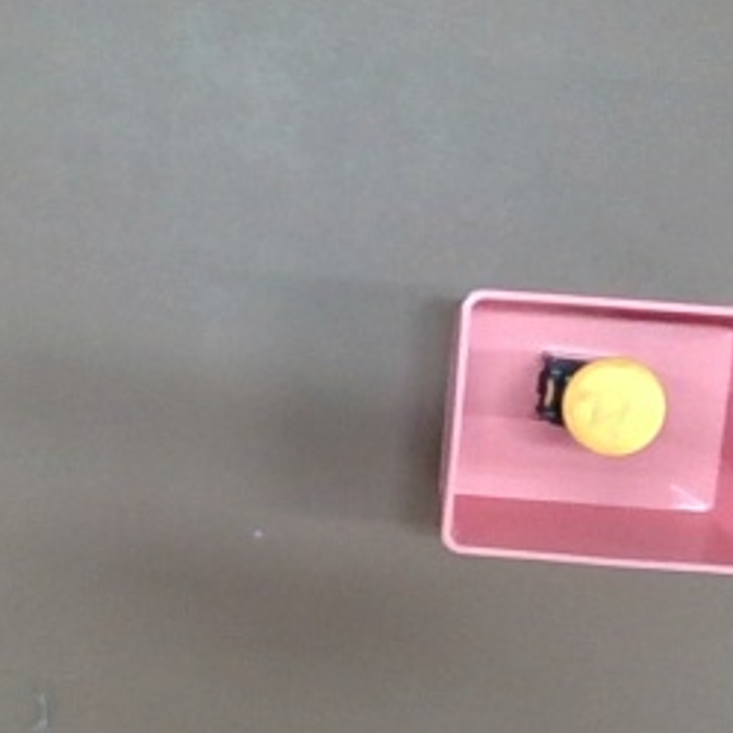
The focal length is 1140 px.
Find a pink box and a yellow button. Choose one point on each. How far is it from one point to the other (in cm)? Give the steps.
Pink box: at (707, 498), depth ≈ 52.9 cm
Yellow button: at (616, 395), depth ≈ 44.7 cm
Offset in the image plane ≈ 8.7 cm
Depth offset = 52.9 - 44.7 = 8.2 cm
Total distance = √(offset in the image plane² + depth offset²) = √(8.7² + 8.2²) = 12.0 cm
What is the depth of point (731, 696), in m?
0.54
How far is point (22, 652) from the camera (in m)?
0.56
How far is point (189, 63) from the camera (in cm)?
51.9
